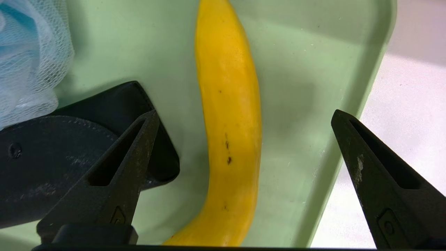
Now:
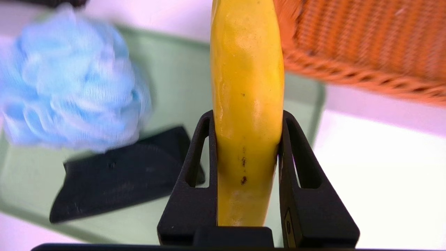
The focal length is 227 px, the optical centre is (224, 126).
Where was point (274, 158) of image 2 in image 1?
on the gripper
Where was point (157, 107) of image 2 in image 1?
[92, 48]
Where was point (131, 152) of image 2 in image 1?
[45, 130]
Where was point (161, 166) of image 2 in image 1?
[97, 155]
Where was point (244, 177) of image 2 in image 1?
moved
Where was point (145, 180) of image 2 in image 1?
[72, 178]
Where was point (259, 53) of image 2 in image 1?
moved
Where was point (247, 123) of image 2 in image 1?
moved
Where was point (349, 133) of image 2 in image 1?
[417, 92]
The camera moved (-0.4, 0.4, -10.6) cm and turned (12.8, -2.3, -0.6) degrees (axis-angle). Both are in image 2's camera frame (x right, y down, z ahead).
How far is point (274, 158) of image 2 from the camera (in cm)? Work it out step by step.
Same point in image 1: it moves with the camera, so can't triangulate
Depth by eye ≈ 10.7 cm
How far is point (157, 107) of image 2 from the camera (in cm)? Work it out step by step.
Same point in image 1: (92, 48)
Lens distortion: small
Corrected for the turn = (92, 48) rotated by (-12.8, 2.3, 0.6) degrees = (110, 101)
Disparity in x = 110 - 157 = -47 px
Pixels from centre = 110 - 224 = -114 px
Depth = (focal length * move right - pixels from centre * move ahead) / disparity = (227 * (-0.4) - (-114) * (-10.6)) / (-47) = (-90.8 - 1208.4) / (-47) = -1299.2 / (-47) = 27.6 cm
